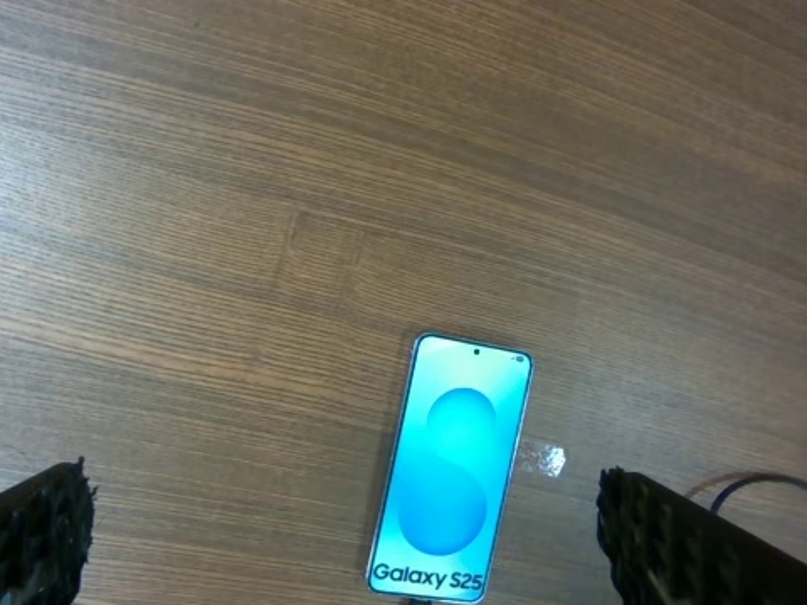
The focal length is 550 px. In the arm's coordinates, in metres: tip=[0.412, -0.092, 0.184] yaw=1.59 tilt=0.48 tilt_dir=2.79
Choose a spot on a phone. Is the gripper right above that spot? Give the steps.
Phone: at (468, 378)
Spot straight below the gripper: (283, 360)
Error right in the image ≈ 0.101 m
Error up in the image ≈ -0.010 m
Image right, in the arm's axes = (cos(yaw), sin(yaw)) = (cos(1.59), sin(1.59)) = (-0.019, 1.000)
Image up, in the arm's axes = (-sin(yaw), cos(yaw)) = (-1.000, -0.019)
Move = error right × image right + error up × image up = 0.101 × (-0.019, 1.000) + (-0.010) × (-1.000, -0.019) = (0.008, 0.101) m
New position = tip + move = (0.412, -0.092) + (0.008, 0.101) = (0.420, 0.009) m
Distance to move = √(0.008² + 0.101²) = 0.101 m
Lined up (within 0.02 m)? 0.101 ≥ 0.02, so no
